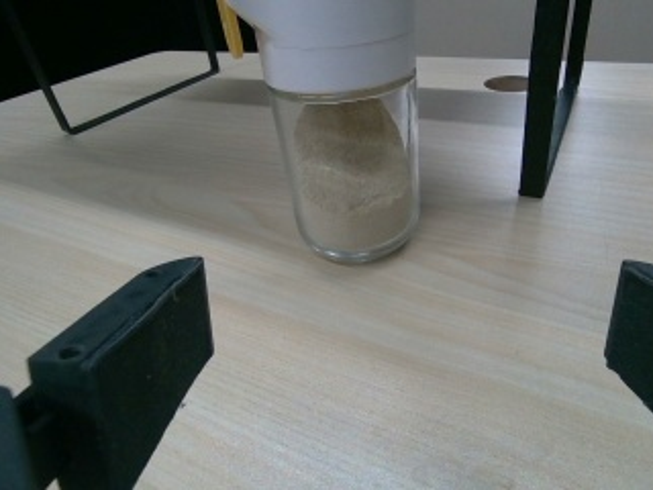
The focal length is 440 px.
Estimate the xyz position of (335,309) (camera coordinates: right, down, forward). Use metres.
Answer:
(0.004, 0.028, 0.196)

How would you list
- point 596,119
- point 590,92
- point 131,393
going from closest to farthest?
point 131,393, point 596,119, point 590,92

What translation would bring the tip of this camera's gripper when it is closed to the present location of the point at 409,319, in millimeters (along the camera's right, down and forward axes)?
(17, 23, 74)

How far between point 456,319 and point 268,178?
6.84 inches

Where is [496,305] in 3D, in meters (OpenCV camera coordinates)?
(0.073, 0.026, 0.184)

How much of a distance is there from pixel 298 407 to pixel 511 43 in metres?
1.392

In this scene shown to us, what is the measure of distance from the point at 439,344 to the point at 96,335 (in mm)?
134

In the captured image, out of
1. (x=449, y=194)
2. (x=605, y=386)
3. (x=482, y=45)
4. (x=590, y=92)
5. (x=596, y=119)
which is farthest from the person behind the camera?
(x=482, y=45)

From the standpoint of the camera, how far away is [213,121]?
1.353 feet

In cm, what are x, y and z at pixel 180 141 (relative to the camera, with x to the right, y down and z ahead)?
(-12.1, -8.6, 38.2)

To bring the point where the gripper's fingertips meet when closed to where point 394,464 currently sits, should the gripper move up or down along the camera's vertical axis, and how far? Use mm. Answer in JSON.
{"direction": "down", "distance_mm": 60}

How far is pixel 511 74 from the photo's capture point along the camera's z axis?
0.419 metres

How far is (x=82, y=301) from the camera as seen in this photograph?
0.225 m

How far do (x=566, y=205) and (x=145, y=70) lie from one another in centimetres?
56.1

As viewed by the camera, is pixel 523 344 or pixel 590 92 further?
pixel 590 92

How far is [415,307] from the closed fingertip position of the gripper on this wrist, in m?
0.084

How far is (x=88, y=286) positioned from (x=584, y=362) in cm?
23.0

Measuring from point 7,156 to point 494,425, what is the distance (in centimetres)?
44.5

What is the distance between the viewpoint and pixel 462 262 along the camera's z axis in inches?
8.21

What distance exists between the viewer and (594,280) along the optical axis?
187mm

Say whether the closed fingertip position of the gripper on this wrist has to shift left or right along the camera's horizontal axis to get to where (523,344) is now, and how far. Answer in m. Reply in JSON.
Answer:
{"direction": "right", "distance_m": 0.058}

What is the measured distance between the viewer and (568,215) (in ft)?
0.746

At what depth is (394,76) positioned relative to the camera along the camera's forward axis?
0.542ft

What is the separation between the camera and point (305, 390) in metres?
0.164

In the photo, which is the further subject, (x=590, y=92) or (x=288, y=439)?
(x=590, y=92)

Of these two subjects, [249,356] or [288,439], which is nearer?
[288,439]

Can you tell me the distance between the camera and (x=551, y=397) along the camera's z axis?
0.146 metres
